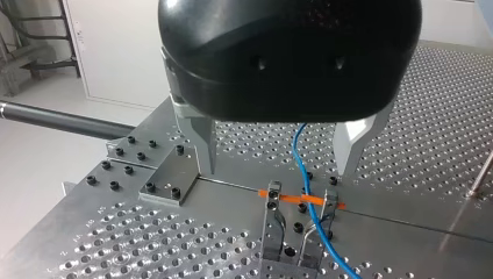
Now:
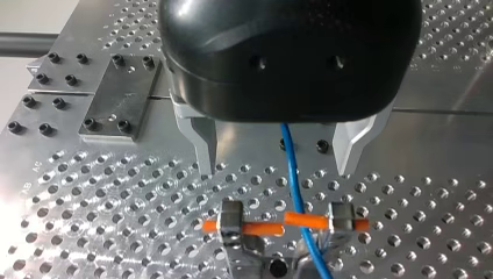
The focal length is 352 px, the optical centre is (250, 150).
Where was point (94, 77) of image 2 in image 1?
[159, 157]
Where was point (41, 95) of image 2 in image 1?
[115, 163]
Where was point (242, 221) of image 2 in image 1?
[281, 185]
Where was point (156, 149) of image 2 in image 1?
[195, 213]
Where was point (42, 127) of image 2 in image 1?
[112, 183]
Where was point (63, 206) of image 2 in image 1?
[115, 241]
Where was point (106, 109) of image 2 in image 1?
[164, 179]
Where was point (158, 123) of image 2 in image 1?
[200, 196]
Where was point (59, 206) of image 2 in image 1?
[112, 240]
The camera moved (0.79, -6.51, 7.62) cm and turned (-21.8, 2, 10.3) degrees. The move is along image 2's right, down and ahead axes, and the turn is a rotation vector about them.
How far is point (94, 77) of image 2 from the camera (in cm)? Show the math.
Same point in image 1: (159, 157)
Lens distortion: small
Without the rotation = (159, 157) rotated by (21.8, -2, -10.3) degrees = (130, 37)
Parallax in y = 37 − 77 = -40 px
Pixels from centre = 37 − 150 = -113 px
Depth = (focal length × move down − pixels from centre × move ahead) ÷ parallax = (352 × (-6.51) − (-113) × 7.62) ÷ (-40) = (-2291.52 − (-861.06)) ÷ (-40) = -1430.46 ÷ (-40) = 35.8 cm
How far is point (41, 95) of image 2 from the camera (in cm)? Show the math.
Same point in image 1: (115, 163)
Lens distortion: small
Without the rotation = (115, 163) rotated by (21.8, -2, -10.3) degrees = (86, 52)
Parallax in x = 86 − 41 = 45 px
Pixels from centre = 86 − 250 = -164 px
Depth = (focal length × move right − pixels from centre × move ahead) ÷ parallax = (352 × 0.79 − (-164) × 7.62) ÷ 45 = (278.08 − (-1249.68)) ÷ 45 = 1527.76 ÷ 45 = 34.0 cm
